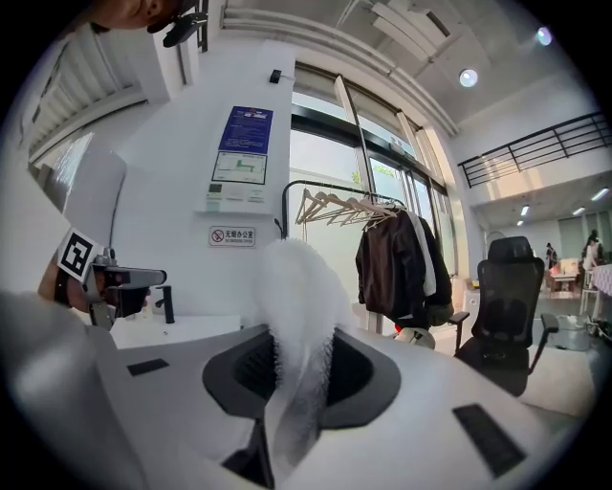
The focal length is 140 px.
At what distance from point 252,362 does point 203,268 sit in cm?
77.9

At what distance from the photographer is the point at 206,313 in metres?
0.619

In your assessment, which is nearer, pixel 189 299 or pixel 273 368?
pixel 273 368

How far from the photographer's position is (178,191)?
619 millimetres

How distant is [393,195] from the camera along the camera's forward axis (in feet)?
5.378

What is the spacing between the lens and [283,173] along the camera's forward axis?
808 millimetres

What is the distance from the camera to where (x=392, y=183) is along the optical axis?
1673 mm

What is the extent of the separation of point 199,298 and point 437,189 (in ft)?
12.408

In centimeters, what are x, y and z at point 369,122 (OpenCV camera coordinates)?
(106.4, -215.9, 189.9)

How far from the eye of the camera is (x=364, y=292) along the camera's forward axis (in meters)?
1.066

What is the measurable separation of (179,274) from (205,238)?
0.768 feet

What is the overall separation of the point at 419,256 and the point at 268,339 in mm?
867

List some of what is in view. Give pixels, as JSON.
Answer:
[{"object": "fluffy towel", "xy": [295, 306]}]

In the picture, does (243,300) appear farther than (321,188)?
No

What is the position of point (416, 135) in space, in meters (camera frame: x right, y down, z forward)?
(2.673, -2.784, 2.486)

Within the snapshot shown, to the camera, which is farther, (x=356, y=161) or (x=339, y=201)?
(x=356, y=161)

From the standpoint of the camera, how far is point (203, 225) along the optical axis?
66.9 centimetres

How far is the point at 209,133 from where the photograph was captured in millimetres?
676
